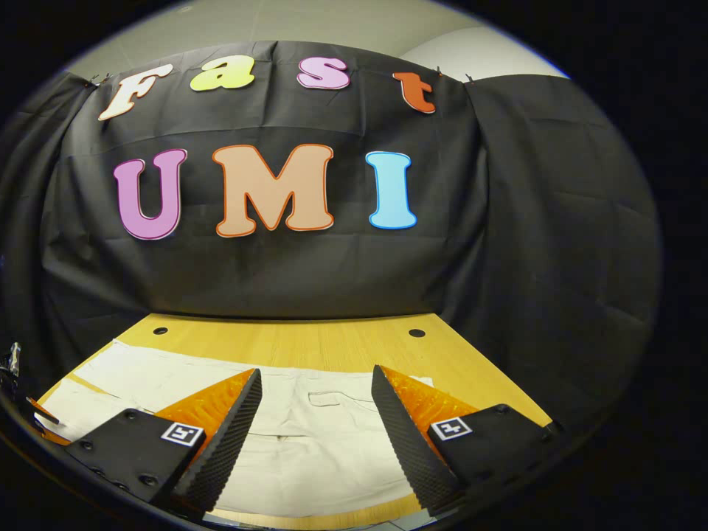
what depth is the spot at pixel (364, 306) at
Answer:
78.9 cm
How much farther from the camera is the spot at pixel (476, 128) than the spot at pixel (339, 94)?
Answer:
16.2 cm
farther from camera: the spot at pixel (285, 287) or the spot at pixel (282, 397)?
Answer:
the spot at pixel (285, 287)
